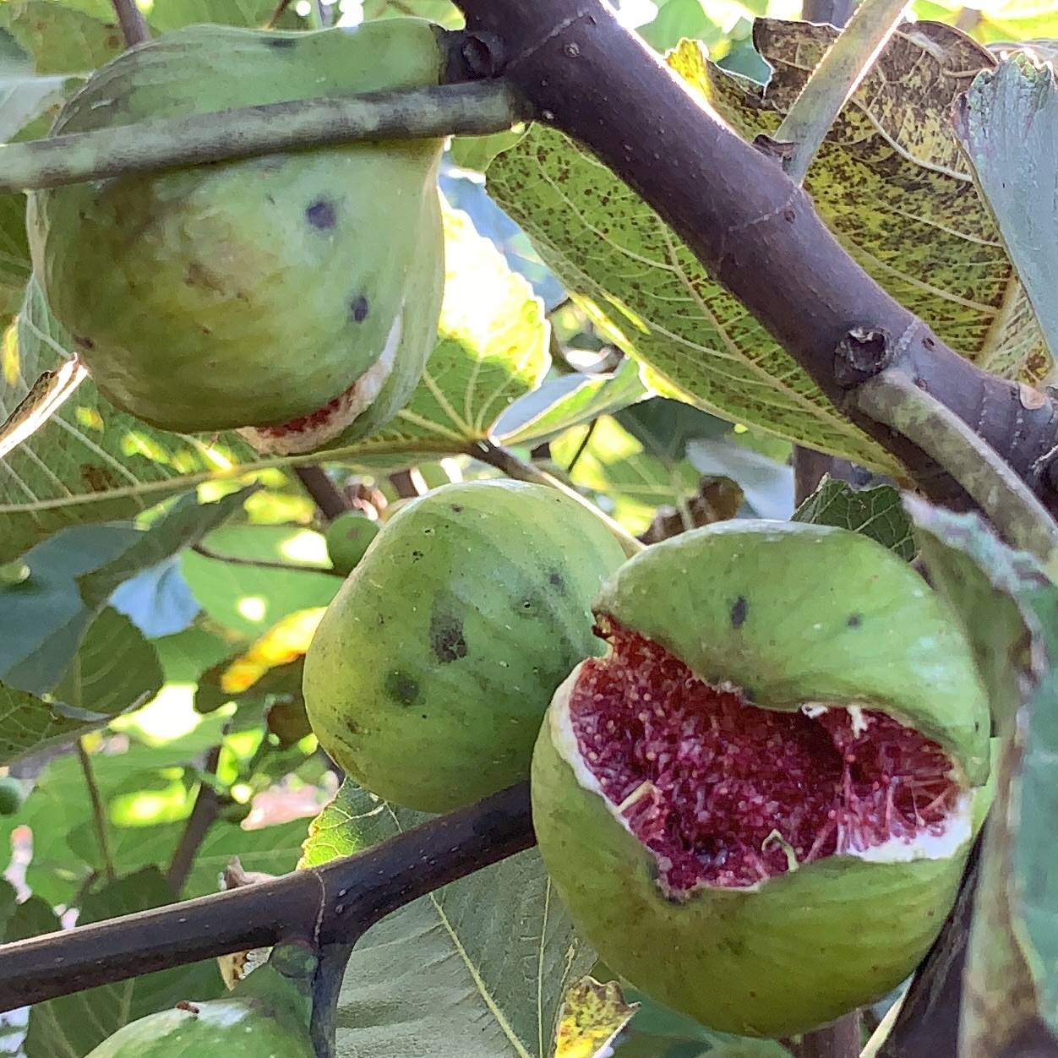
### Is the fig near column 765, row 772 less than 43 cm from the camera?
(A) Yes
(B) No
A

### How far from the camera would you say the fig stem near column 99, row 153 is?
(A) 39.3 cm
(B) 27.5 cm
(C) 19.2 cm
C

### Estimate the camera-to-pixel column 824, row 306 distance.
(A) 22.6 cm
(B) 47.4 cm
A

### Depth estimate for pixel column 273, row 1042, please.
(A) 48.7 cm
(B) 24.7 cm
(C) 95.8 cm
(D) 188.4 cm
B

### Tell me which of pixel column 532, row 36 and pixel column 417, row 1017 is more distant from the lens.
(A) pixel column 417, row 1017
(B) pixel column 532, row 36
A

